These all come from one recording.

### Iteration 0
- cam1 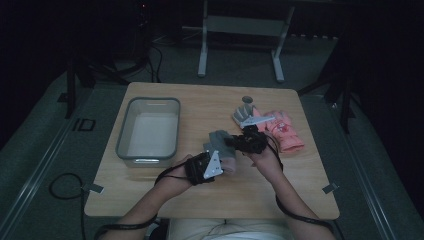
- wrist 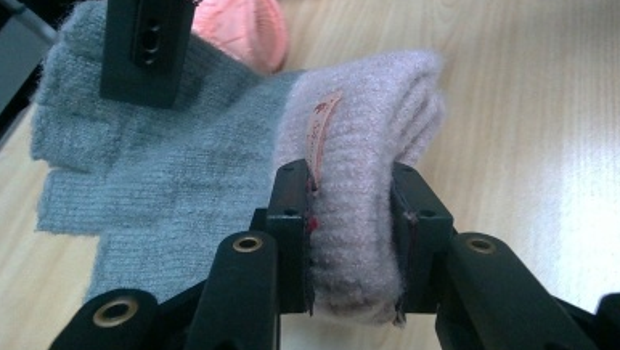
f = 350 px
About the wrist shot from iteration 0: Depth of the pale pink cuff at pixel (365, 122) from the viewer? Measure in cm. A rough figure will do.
Roughly 10 cm


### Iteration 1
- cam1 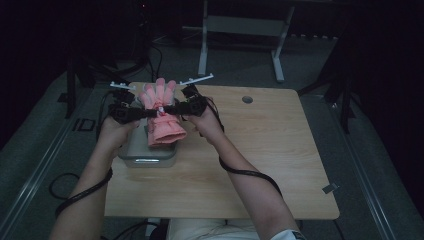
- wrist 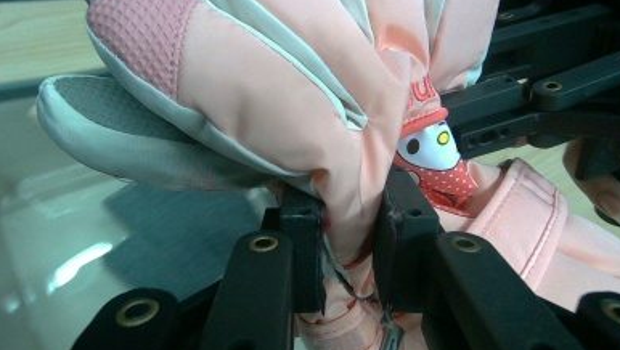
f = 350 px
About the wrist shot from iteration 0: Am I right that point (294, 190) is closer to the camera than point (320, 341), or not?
Yes


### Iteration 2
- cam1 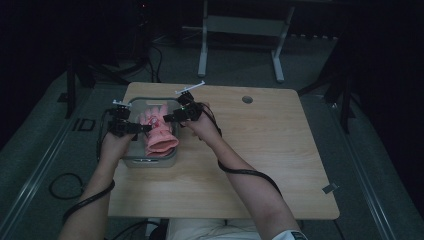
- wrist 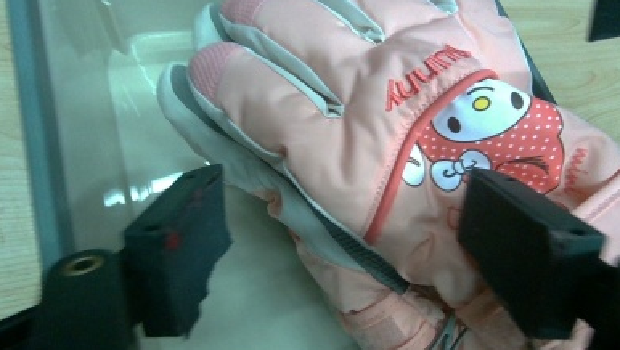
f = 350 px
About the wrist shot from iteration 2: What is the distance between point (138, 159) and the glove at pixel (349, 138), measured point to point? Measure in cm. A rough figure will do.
Roughly 13 cm

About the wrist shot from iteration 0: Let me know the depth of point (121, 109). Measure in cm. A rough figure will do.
Roughly 12 cm

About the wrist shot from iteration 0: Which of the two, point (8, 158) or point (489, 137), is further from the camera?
Point (8, 158)

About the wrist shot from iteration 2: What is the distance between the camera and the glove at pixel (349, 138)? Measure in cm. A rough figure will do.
Roughly 10 cm

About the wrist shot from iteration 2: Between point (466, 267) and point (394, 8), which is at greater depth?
Point (394, 8)

